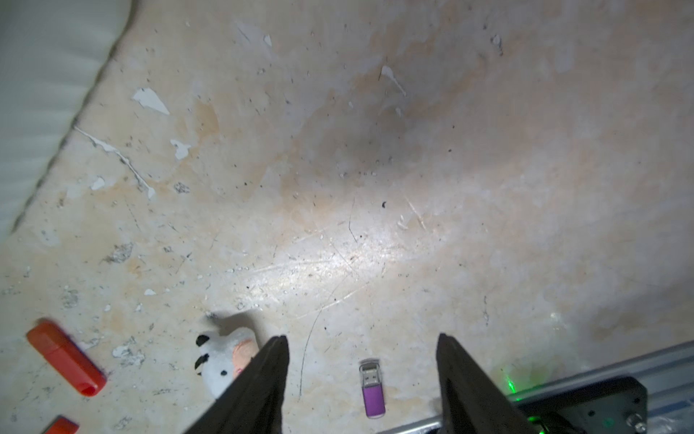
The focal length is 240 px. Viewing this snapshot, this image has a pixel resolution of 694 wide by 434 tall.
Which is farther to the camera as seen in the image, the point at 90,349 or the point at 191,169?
the point at 90,349

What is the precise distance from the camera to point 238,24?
136 mm

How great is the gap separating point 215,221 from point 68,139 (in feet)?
0.310

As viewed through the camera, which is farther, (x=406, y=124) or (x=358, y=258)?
(x=358, y=258)

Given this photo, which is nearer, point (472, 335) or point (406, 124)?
point (406, 124)

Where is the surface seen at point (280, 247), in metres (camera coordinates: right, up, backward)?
(-0.050, -0.023, -0.173)

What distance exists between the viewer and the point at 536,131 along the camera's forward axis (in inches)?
6.23

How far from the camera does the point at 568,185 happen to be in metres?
0.169

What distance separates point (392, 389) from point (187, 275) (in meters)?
0.189

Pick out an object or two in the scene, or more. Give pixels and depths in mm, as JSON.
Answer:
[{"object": "purple drive", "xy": [372, 390], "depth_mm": 204}]

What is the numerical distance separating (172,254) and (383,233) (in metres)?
0.149

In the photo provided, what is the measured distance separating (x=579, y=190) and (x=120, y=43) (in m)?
0.300

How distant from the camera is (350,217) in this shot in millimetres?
169

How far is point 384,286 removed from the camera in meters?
0.185

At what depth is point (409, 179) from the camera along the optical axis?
0.536 feet

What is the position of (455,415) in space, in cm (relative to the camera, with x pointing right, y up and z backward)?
(3.4, -6.2, -8.0)

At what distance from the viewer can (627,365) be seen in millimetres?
214

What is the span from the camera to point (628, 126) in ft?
0.524
